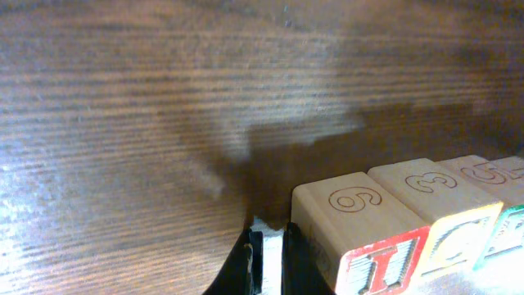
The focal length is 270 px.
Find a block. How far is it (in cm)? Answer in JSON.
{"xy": [366, 233], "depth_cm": 7.3}
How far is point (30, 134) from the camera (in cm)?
6.0
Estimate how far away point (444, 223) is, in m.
0.078
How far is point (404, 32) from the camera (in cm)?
7.9
